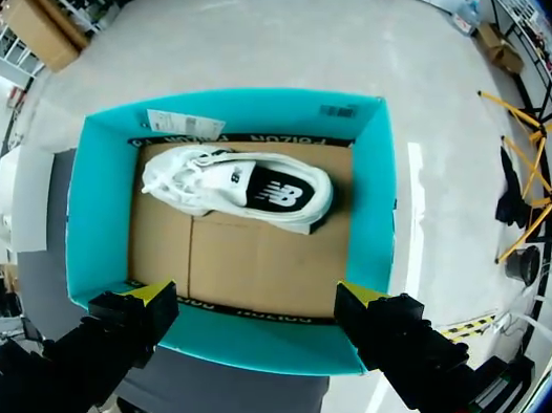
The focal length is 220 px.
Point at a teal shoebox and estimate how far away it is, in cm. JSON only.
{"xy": [89, 221], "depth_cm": 27.6}
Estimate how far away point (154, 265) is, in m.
0.361
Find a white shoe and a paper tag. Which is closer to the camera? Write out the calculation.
White shoe: pixel (235, 187), depth ~ 24.7 cm
Paper tag: pixel (183, 123), depth ~ 28.5 cm
Comparison: 24.7 < 28.5
Closer: white shoe
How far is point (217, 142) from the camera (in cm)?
35.8
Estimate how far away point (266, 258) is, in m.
0.333
